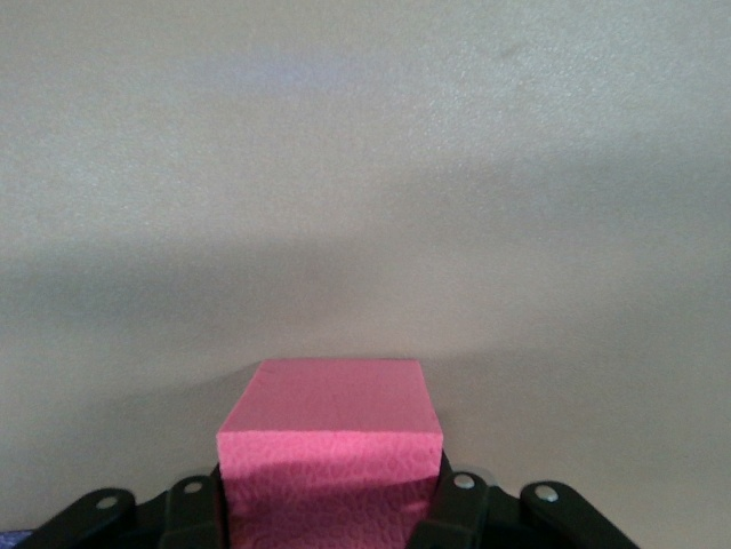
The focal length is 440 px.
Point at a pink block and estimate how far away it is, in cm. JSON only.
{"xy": [331, 443], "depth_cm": 11.0}
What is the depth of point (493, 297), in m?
0.167
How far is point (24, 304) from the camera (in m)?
0.163
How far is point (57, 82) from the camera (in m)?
0.147
